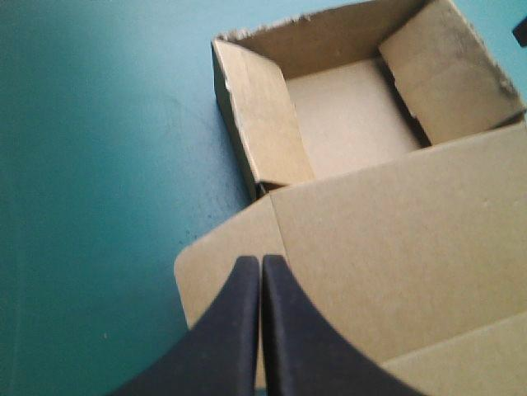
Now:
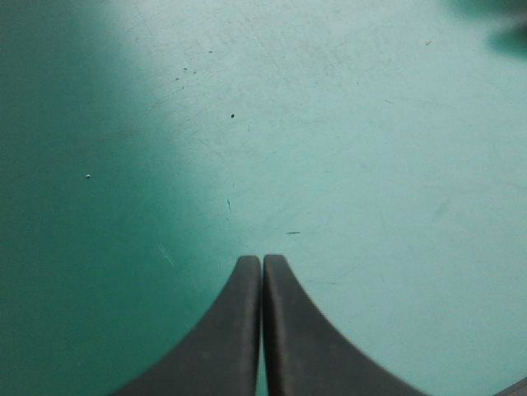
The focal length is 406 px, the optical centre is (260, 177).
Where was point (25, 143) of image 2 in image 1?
[49, 300]
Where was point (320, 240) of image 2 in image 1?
out of view
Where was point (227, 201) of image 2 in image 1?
hidden
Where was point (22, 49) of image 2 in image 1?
[42, 191]
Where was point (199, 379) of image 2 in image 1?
on the gripper
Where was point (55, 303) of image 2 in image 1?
out of view
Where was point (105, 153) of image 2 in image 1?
[117, 319]
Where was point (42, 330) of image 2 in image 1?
out of view
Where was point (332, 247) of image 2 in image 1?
out of view
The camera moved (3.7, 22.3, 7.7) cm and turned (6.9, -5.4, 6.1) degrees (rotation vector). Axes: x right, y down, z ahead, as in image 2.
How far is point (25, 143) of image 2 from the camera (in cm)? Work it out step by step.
Match in image 1: (49, 300)
Lens distortion: small
With the camera's turn undone = (49, 300) rotated by (-6.9, 5.4, -6.1) degrees = (103, 369)
Disparity in y = 369 - 143 = 226 px
Pixels from centre = 369 - 177 = 192 px
Depth = (focal length × move down - pixels from centre × move ahead) / disparity = (406 × 22.3 - 192 × 7.7) / 226 = (9053.8 - 1478.4) / 226 = 7575.4 / 226 = 33.5 cm
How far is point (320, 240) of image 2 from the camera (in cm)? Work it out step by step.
Match in image 1: out of view, so can't triangulate
Estimated depth ≈ 26.9 cm
